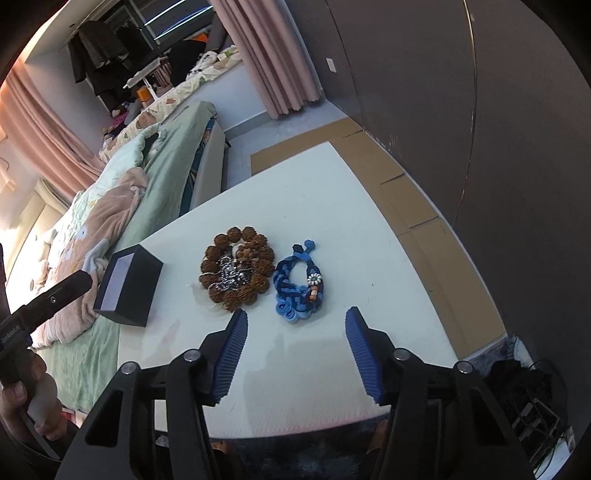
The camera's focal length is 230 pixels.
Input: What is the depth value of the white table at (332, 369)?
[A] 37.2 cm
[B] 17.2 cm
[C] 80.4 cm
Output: [B]
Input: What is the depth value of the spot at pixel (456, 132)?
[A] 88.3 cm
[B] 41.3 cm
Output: [B]
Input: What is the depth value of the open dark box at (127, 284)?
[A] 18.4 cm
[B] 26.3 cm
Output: [B]
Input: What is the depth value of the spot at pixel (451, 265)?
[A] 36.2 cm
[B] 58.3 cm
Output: [B]
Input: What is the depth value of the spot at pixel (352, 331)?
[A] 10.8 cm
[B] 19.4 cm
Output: [A]
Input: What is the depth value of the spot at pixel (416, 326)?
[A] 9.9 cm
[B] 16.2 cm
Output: [B]
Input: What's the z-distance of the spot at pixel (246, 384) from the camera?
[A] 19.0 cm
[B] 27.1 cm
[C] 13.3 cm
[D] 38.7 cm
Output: [A]
